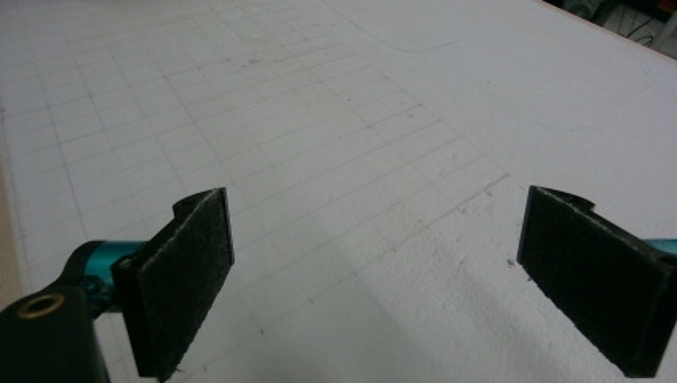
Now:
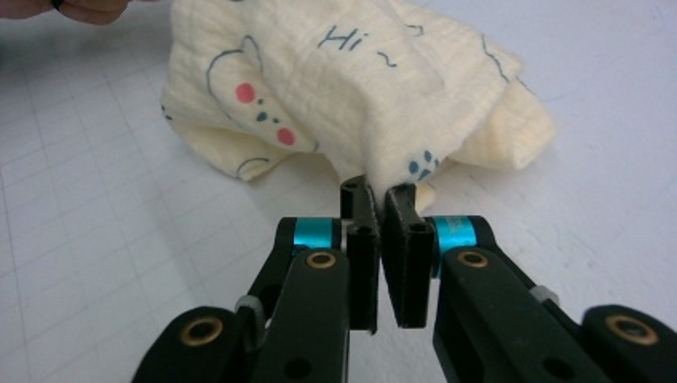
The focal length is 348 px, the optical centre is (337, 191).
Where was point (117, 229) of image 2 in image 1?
hidden
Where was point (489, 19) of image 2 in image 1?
[513, 59]
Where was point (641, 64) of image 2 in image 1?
[642, 108]
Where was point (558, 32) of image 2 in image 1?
[571, 76]
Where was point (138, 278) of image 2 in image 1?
hidden
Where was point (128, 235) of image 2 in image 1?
hidden
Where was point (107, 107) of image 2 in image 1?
[167, 98]
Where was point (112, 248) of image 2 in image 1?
hidden
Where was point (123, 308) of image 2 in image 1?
hidden
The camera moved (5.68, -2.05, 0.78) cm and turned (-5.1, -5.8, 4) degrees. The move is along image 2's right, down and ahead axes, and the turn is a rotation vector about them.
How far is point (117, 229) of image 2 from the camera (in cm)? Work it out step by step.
Match in image 1: hidden, so can't triangulate
Estimated depth: about 17.4 cm
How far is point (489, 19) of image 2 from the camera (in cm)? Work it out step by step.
Match in image 1: (513, 59)
Lens distortion: small
Without the rotation = (513, 59) rotated by (5.1, 5.8, -4) degrees = (557, -2)
Disparity in x = 557 - 489 = 68 px
Pixels from centre = 557 - 337 = 220 px
Depth = (focal length * move right - pixels from centre * move ahead) / disparity = (348 * 5.68 - 220 * 0.78) / 68 = (1976.64 - 171.6) / 68 = 1805.04 / 68 = 26.5 cm
